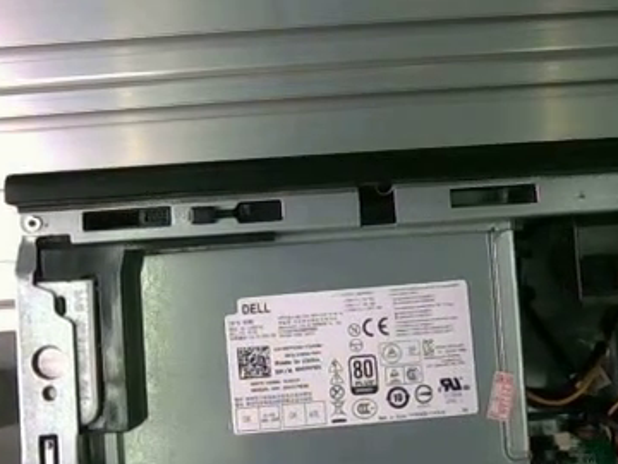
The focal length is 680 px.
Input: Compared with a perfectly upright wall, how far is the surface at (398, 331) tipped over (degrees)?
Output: 89°.
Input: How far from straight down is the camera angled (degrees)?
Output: 8°.
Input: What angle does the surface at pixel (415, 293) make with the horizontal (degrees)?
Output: 2°.
